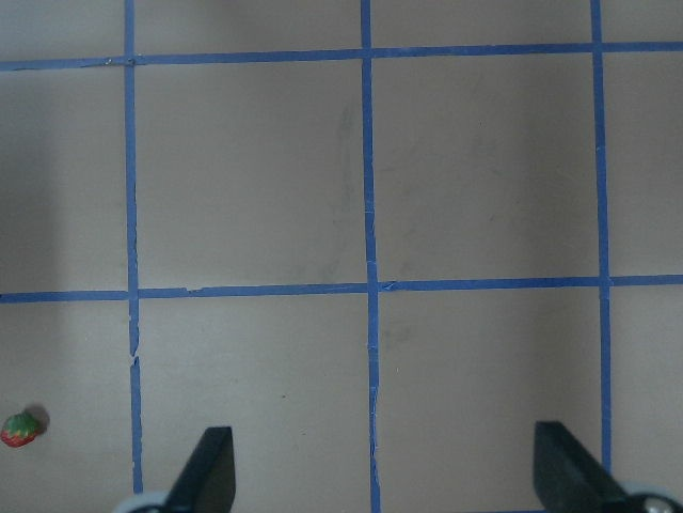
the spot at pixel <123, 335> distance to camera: 19.9 in
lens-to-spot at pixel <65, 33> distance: 19.8 in
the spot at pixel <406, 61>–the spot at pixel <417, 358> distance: 11.9 in
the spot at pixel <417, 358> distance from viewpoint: 19.9 in
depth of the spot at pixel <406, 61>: 19.8 in
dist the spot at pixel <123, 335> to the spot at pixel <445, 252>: 13.4 in
